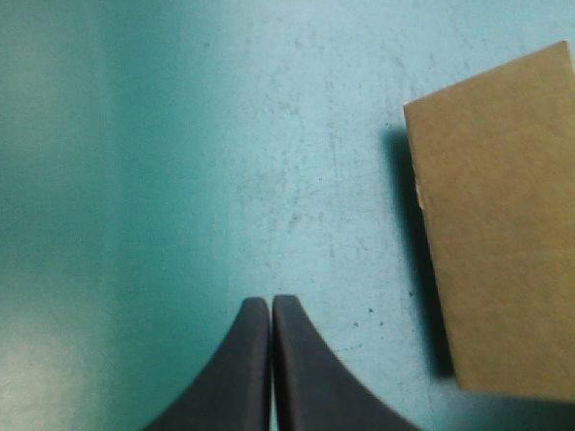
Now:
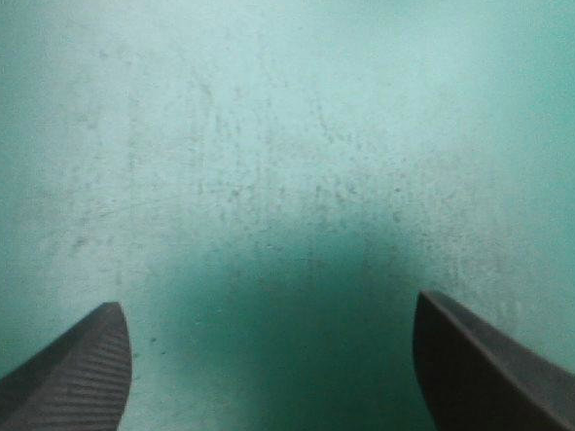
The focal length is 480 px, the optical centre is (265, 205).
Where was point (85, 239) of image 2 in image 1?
[299, 216]
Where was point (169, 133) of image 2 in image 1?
[365, 109]
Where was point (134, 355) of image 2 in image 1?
[354, 324]
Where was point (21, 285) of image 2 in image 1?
[251, 258]
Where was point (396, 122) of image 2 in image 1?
out of view
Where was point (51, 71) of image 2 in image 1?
[256, 66]
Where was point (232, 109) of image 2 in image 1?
[426, 77]
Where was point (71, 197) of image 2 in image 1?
[283, 179]
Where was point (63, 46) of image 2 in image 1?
[264, 41]
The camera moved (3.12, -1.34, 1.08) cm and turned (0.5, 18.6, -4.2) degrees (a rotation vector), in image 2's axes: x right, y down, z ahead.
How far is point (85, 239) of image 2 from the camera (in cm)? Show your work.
In image 1: (299, 216)
Lens distortion: small
Corrected for the turn = (299, 216) rotated by (-0.5, -18.6, 4.2) degrees = (139, 217)
Shift in x = 139 - 85 = 54 px
Pixels from centre = 139 - 265 = -126 px
Depth = (focal length × move right - pixels from centre × move ahead) / shift = (480 × 3.12 - (-126) × 1.08) / 54 = (1497.6 - (-136.08)) / 54 = 1633.68 / 54 = 30.3 cm
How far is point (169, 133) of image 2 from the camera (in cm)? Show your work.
In image 1: (365, 109)
Lens distortion: small
Corrected for the turn = (365, 109) rotated by (-0.5, -18.6, 4.2) degrees = (214, 117)
Shift in x = 214 - 169 = 45 px
Pixels from centre = 214 - 265 = -51 px
Depth = (focal length × move right - pixels from centre × move ahead) / shift = (480 × 3.12 - (-51) × 1.08) / 45 = (1497.6 - (-55.08)) / 45 = 1552.68 / 45 = 34.5 cm
